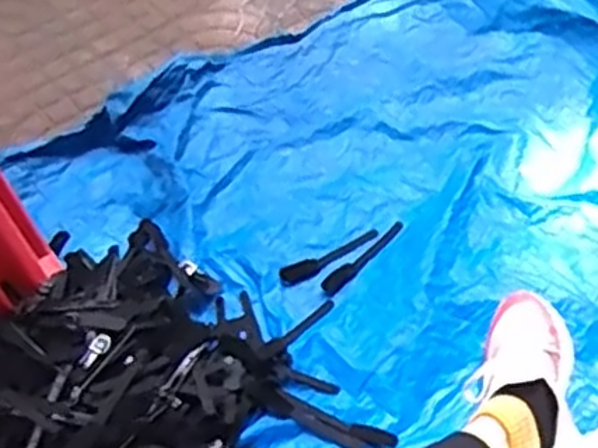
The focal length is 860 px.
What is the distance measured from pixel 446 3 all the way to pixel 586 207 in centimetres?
47.0

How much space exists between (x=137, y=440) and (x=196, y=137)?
48.3 cm

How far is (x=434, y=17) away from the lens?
4.579 feet

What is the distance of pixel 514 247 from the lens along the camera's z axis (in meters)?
1.067

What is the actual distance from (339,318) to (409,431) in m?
0.165

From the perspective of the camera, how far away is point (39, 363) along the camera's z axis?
87.8cm

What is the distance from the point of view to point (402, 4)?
4.659 feet

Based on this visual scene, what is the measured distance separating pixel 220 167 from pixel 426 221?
11.45 inches

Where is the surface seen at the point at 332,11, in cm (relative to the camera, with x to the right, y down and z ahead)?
(5.8, -33.7, 139.3)

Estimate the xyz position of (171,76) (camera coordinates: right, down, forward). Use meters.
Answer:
(-0.173, -0.204, 1.226)

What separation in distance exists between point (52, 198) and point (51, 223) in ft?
0.153

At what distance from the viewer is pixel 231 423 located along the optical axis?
2.997 ft

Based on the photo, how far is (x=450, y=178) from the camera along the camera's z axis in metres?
1.153

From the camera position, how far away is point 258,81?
1.289 m

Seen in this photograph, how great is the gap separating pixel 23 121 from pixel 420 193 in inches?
23.61

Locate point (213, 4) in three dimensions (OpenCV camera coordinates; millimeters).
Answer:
(-136, -359, 1451)

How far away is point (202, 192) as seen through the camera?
1.152 metres

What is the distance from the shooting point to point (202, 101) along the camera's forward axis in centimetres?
123.3
